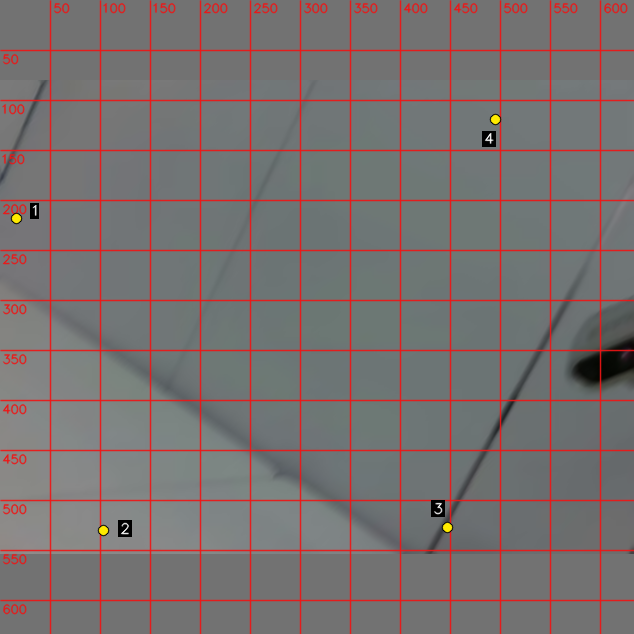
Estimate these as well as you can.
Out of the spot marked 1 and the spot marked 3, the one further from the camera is the spot marked 1.
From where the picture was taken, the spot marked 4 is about 91 cm away.
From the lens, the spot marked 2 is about 61 cm away.
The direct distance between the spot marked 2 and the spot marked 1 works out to 65 cm.
